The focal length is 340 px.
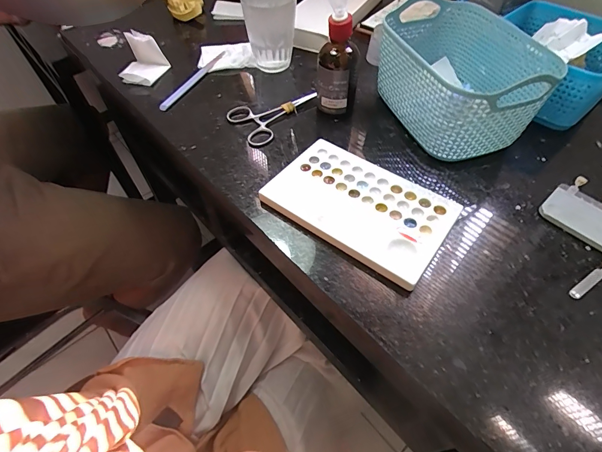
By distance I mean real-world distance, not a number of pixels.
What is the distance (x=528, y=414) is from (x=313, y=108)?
0.35 metres

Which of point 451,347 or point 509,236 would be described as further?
point 509,236

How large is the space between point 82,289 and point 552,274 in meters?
0.67

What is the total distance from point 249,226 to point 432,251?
0.535 ft

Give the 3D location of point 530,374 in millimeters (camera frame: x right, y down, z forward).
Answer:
(150, 97, 225)

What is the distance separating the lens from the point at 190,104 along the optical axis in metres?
0.42

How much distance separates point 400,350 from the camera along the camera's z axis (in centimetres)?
23.6

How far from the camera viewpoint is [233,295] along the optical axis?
431 mm

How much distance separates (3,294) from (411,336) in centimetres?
63.4

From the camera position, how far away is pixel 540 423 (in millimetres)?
207

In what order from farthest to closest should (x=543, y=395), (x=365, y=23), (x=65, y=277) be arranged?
(x=65, y=277) → (x=365, y=23) → (x=543, y=395)

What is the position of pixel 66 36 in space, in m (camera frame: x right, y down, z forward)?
(-0.382, -0.308, 0.557)

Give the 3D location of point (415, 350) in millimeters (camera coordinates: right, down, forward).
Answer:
(78, 85, 235)

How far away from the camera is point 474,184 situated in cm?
32.6

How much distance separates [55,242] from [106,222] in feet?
0.26

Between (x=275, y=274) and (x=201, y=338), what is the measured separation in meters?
0.12

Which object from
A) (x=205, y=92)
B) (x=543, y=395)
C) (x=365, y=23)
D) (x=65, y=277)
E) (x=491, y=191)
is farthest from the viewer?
(x=65, y=277)

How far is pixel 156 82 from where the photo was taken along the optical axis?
45.6 centimetres

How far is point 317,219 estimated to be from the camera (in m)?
0.29

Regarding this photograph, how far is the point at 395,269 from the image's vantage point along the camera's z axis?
0.853ft

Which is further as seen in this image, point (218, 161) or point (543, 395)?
point (218, 161)

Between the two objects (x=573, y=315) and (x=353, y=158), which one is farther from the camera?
(x=353, y=158)

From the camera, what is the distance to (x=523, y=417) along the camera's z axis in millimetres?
210
